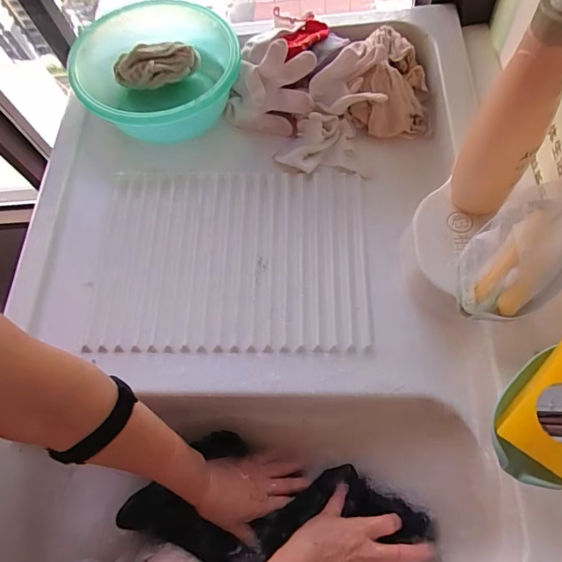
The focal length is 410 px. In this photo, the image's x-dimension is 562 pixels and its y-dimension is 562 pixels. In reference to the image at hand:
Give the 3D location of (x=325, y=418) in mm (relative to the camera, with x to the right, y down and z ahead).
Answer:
(57, 175, 506)

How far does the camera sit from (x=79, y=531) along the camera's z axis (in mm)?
478

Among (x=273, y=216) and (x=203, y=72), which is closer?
(x=273, y=216)

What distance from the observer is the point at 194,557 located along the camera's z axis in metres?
0.462

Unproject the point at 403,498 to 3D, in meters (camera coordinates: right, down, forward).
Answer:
(0.146, 0.258, 0.462)

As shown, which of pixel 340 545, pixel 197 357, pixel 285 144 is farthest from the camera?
pixel 285 144

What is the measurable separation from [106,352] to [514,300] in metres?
0.427

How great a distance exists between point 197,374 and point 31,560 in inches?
10.60

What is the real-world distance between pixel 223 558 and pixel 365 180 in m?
0.507

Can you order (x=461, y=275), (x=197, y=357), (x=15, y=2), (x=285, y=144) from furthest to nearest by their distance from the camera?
(x=15, y=2) → (x=285, y=144) → (x=197, y=357) → (x=461, y=275)

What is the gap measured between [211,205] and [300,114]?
0.178 meters

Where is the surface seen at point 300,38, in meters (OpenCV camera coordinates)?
(0.028, -0.330, 0.582)

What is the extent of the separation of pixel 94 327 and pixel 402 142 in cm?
47.4

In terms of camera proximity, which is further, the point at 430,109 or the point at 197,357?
the point at 430,109

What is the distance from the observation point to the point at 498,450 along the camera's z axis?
0.307m

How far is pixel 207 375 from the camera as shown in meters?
0.461

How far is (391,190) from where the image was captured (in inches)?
21.60

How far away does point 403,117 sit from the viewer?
56.6 centimetres

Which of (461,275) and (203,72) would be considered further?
(203,72)

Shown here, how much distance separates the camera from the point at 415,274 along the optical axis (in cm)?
48.6

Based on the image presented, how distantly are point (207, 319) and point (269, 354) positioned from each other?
3.36 inches

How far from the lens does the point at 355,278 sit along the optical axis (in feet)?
1.628

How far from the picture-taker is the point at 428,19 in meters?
0.648
